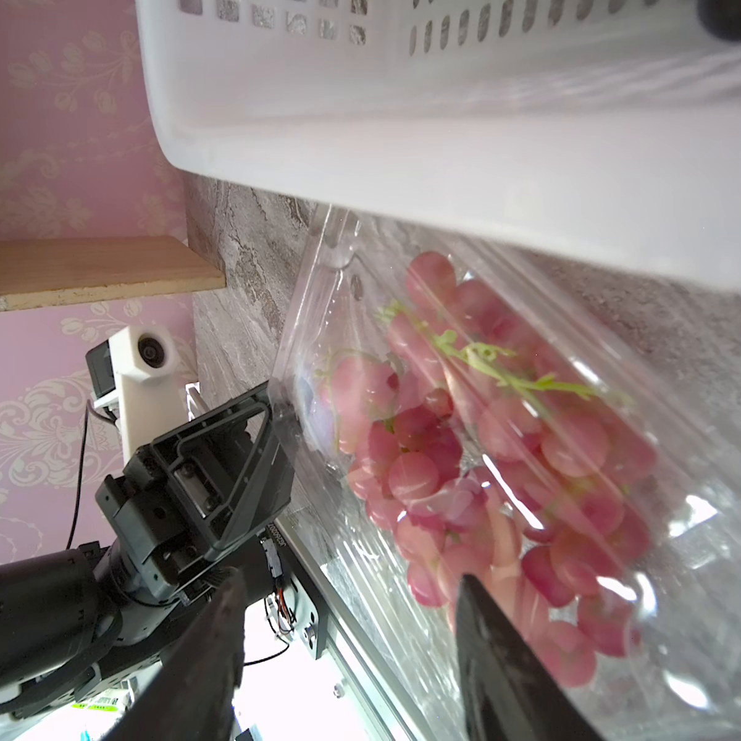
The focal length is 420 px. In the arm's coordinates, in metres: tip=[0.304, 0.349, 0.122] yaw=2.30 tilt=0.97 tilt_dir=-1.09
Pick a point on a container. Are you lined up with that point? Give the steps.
Container: pixel (704, 634)
Spot straight below the gripper: (537, 490)
Error right in the picture: about 0.043 m
Error up in the picture: about -0.041 m
Picture right, in the arm's axes = (cos(yaw), sin(yaw)) = (cos(2.30), sin(2.30)) = (-0.666, 0.746)
Picture up, in the arm's axes = (-sin(yaw), cos(yaw)) = (-0.746, -0.666)
Move = error right * picture right + error up * picture up = 0.043 * (-0.666, 0.746) + (-0.041) * (-0.746, -0.666) = (0.002, 0.059) m
Goal = tip + move = (0.304, 0.349) + (0.002, 0.059) = (0.306, 0.408) m
Distance to move = sqrt(0.002^2 + 0.059^2) = 0.059 m
Lined up (within 0.02 m)? 0.059 >= 0.02, so no
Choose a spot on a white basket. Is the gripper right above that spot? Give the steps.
White basket: pixel (585, 132)
Spot straight below the gripper: (537, 490)
Error right in the picture: about 0.041 m
Error up in the picture: about 0.084 m
Picture right, in the arm's axes = (cos(yaw), sin(yaw)) = (cos(2.30), sin(2.30)) = (-0.666, 0.746)
Picture up, in the arm's axes = (-sin(yaw), cos(yaw)) = (-0.746, -0.666)
Move = error right * picture right + error up * picture up = 0.041 * (-0.666, 0.746) + 0.084 * (-0.746, -0.666) = (-0.090, -0.025) m
Goal = tip + move = (0.304, 0.349) + (-0.090, -0.025) = (0.214, 0.324) m
Distance to move = sqrt((-0.090)^2 + (-0.025)^2) = 0.093 m
Lined up (within 0.02 m)? 0.093 >= 0.02, so no
